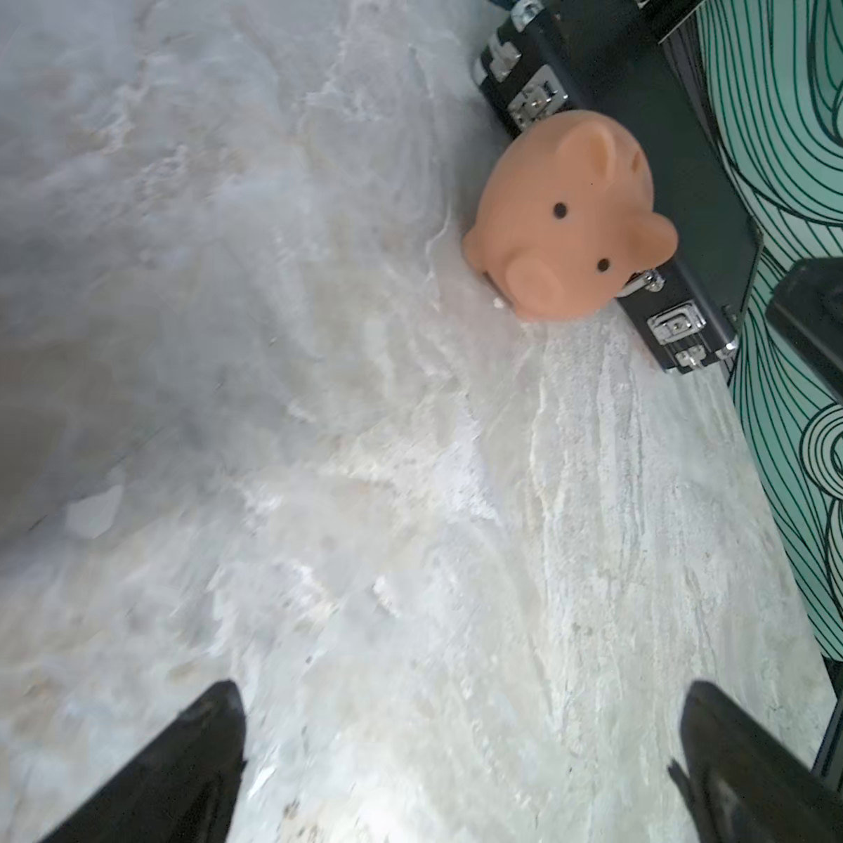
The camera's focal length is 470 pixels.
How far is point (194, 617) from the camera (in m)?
0.18
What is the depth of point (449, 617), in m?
0.25
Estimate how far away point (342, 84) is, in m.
0.29
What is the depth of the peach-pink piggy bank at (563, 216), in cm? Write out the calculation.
True size ~ 10.1 cm
Opposite edges: (511, 145), (619, 291)
Size in pixels = sqrt((619 - 511)**2 + (291 - 145)**2) = 182 px
Depth = focal length * true size / size in pixels = 470 * 10.1 / 182 = 26.1 cm
